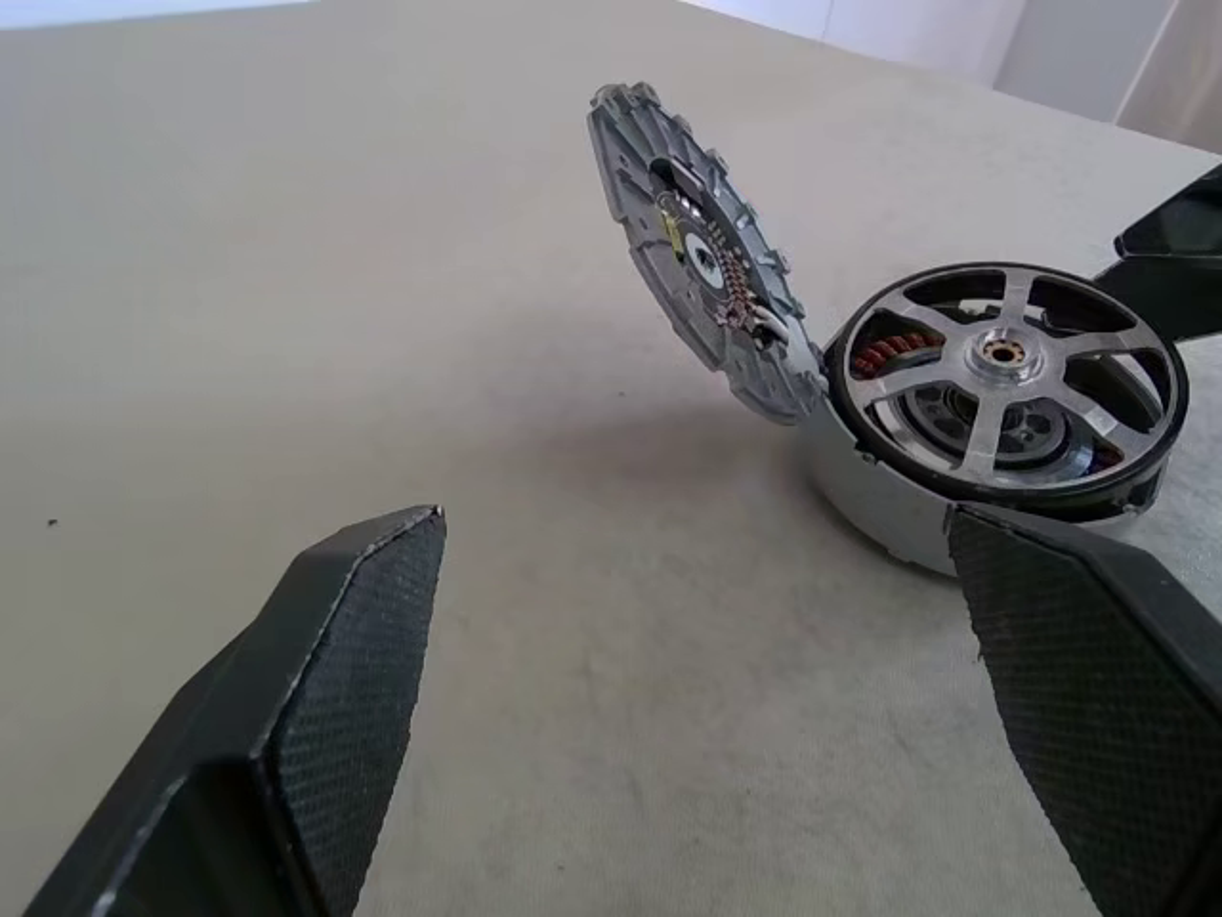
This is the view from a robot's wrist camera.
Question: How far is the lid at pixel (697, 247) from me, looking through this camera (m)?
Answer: around 0.179 m

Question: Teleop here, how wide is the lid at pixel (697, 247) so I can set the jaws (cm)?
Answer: around 3.0 cm

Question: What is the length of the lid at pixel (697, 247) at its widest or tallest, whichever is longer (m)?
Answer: around 0.093 m

